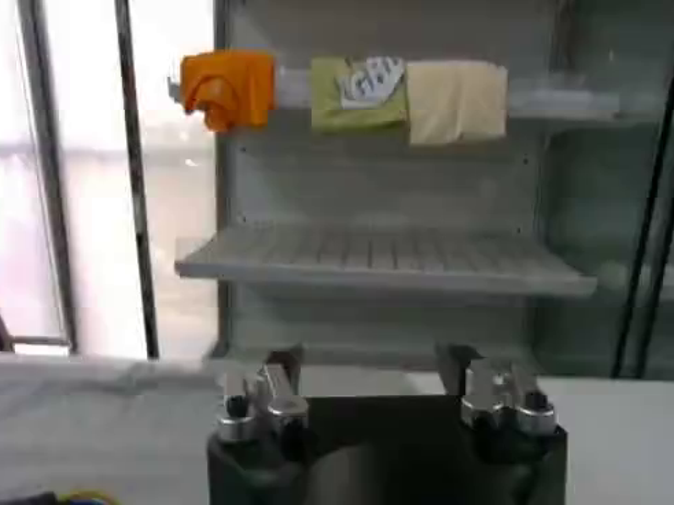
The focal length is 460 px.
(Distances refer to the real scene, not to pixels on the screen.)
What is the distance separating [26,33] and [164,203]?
3.407 feet

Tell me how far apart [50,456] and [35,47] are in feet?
5.440

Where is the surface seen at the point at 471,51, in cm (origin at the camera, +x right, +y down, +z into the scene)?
(36.1, -53.8, 120.6)

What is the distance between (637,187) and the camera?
0.816 meters

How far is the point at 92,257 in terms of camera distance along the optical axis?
169.9 centimetres

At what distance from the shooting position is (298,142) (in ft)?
4.212

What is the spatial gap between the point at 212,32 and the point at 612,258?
1.148 m

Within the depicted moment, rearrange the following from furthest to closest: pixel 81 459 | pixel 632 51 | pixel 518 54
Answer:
pixel 518 54, pixel 632 51, pixel 81 459

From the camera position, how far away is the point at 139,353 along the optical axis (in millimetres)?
1766

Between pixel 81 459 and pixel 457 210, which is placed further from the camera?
pixel 457 210

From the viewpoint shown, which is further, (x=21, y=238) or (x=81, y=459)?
(x=21, y=238)

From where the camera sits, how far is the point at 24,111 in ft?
5.306

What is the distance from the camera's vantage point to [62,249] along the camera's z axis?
1.694 meters

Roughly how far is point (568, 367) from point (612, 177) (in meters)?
0.465

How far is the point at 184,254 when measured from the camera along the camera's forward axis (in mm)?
1103

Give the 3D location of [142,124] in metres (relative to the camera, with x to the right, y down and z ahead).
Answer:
(-0.367, -0.241, 0.879)

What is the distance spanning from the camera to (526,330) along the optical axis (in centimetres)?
131.7

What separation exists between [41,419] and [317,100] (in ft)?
2.310

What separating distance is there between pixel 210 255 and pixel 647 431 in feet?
2.884

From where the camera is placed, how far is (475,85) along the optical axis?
34.03 inches

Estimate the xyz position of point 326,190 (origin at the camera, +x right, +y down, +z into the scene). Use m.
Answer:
(-0.030, -0.178, 1.310)

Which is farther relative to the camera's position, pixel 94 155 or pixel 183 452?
pixel 94 155

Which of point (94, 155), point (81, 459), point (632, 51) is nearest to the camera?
point (81, 459)
